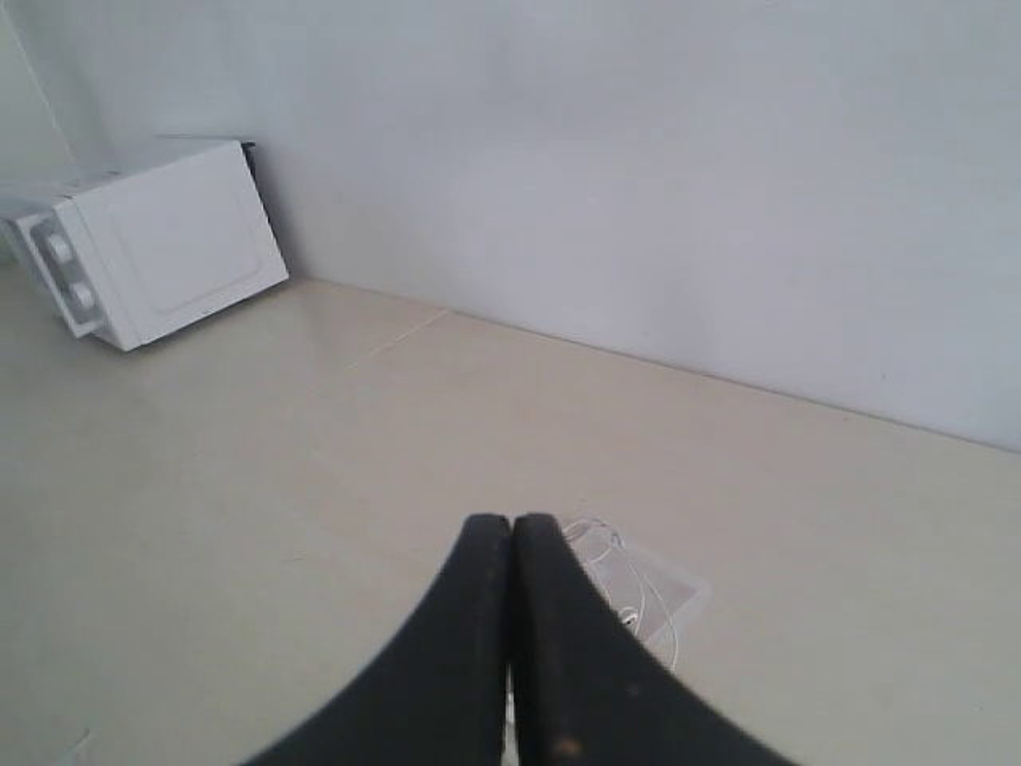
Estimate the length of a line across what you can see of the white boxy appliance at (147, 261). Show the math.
Physical span ≈ 26.1 cm
Opposite edges: (118, 169), (170, 333)
Span in pixels = sqrt((170 - 118)^2 + (333 - 169)^2) = 172 px
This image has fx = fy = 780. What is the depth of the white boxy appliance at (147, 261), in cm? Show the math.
Depth = focal length * physical span / span in pixels = 780 * 26.1 / 172 = 118.4 cm
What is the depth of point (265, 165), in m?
1.346
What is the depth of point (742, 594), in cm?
58.7
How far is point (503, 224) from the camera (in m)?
0.988
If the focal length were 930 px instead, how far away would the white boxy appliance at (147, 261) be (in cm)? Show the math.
Depth = focal length * physical span / span in pixels = 930 * 26.1 / 172 = 141.1 cm
